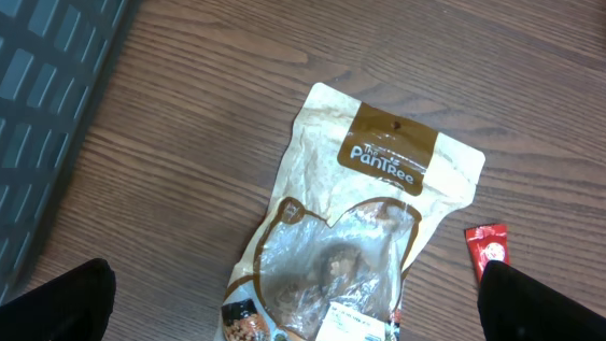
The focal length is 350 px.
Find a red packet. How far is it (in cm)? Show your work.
Position in the image: (487, 237)
Endpoints: (471, 256), (505, 247)
Size in pixels = sqrt((505 - 471)^2 + (256 - 247)^2) = 35 px
Real size ≈ 3.0 cm
Depth = focal length * real size / size in pixels = 350 * 3.0 / 35 = 30.0 cm
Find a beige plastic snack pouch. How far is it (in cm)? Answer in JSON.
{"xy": [376, 175], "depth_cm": 26.8}
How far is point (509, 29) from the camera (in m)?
0.316
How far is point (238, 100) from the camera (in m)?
0.299
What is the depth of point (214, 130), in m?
0.296
